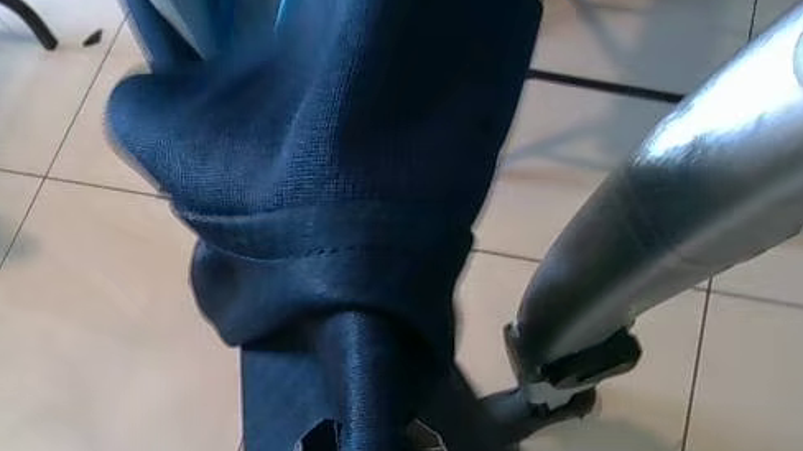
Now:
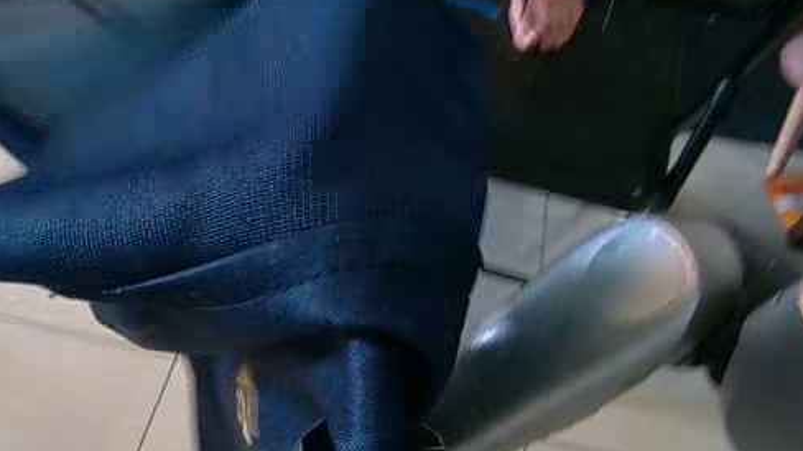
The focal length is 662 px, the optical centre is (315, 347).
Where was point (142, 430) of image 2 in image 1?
hidden
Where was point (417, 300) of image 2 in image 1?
on the gripper
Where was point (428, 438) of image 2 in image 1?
on the gripper
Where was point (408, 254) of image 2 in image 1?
on the gripper
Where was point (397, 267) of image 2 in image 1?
on the gripper
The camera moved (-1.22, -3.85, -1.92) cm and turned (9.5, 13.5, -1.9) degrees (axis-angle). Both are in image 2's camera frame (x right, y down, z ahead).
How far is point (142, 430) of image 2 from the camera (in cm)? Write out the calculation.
Same point in image 1: hidden, so can't triangulate
Depth by eye ≈ 94.4 cm
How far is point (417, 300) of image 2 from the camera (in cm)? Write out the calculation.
Same point in image 1: it moves with the camera, so can't triangulate
Depth by eye ≈ 8.9 cm
